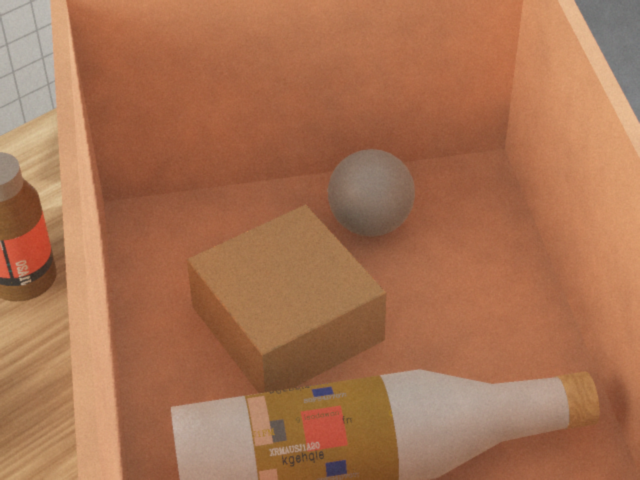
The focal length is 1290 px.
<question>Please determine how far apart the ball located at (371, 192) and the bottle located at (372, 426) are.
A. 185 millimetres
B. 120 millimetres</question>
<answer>A</answer>
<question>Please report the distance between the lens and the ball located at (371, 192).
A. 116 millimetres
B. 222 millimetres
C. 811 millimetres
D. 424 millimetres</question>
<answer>C</answer>
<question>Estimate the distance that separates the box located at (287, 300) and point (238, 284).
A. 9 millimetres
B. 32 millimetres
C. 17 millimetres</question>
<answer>B</answer>
